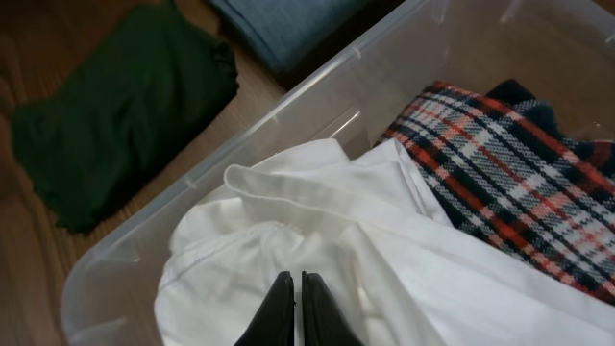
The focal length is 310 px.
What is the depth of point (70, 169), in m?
0.291
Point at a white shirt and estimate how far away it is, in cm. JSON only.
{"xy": [287, 239], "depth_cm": 15.4}
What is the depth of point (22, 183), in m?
0.335
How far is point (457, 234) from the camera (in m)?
0.141
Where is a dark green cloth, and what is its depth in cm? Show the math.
Position in the image: (114, 125)
Endpoints: (33, 188), (211, 35)
Apparent size = √((211 - 33)² + (188 - 35)²) = 235 px
True size ≈ 22.9 cm
Distance from the camera = focal length × true size / apparent size = 310 × 22.9 / 235 = 30.2 cm
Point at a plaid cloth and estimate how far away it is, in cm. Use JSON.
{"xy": [508, 183], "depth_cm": 14.1}
